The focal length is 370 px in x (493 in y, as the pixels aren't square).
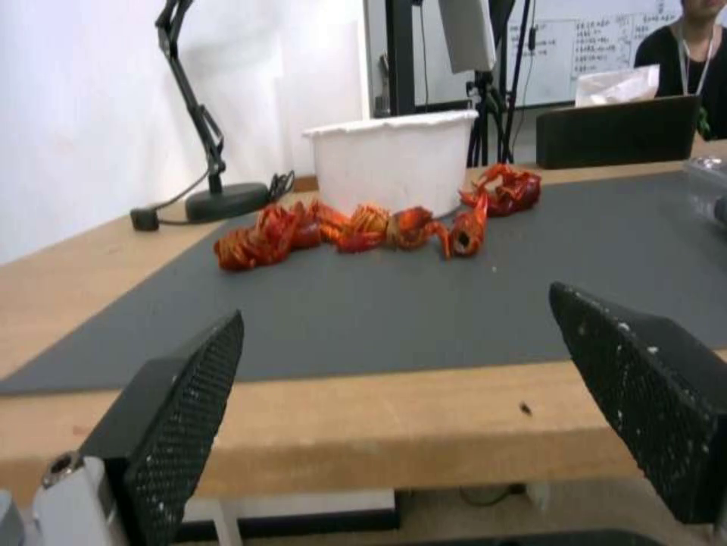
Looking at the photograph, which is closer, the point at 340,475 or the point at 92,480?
the point at 92,480

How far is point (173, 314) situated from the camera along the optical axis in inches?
11.62

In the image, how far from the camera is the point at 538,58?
2.30 metres

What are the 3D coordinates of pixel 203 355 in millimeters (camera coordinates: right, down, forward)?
(-41, 15, 94)

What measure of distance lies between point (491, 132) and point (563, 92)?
522mm

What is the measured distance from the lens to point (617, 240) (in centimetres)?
32.8

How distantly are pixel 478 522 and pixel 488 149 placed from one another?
1.75 m

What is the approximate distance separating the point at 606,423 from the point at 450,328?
9.2cm

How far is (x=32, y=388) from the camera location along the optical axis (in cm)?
22.3

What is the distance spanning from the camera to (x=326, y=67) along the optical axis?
2.244 ft

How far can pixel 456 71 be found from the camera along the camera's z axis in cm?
151.0

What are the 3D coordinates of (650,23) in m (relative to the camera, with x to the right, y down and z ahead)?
(1.765, -1.167, 2.248)

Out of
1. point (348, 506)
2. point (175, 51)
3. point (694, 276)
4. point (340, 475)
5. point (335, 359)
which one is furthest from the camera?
point (348, 506)

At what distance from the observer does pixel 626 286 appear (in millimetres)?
253

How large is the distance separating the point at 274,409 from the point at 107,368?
127mm

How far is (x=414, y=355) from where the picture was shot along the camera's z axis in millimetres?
211

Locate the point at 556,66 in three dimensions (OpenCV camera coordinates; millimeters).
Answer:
(1218, -995, 2310)

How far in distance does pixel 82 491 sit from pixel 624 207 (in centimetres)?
49.7

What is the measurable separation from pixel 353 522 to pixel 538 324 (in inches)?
37.91

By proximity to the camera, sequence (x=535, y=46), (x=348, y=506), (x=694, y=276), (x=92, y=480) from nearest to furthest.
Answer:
(x=92, y=480), (x=694, y=276), (x=348, y=506), (x=535, y=46)

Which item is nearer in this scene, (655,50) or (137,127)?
(137,127)

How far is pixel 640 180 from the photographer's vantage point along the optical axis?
20.26 inches
